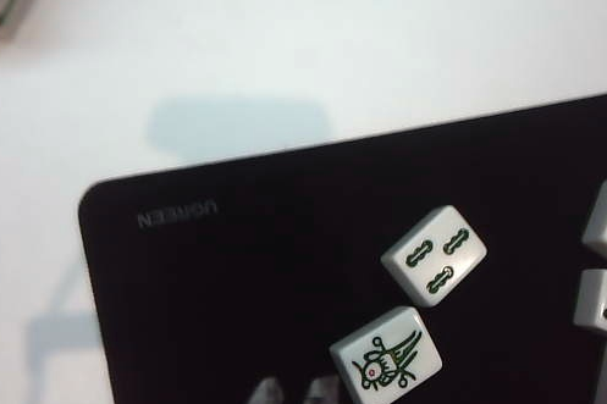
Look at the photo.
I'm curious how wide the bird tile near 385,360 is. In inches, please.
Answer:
1.8
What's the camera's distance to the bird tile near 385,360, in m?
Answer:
0.255
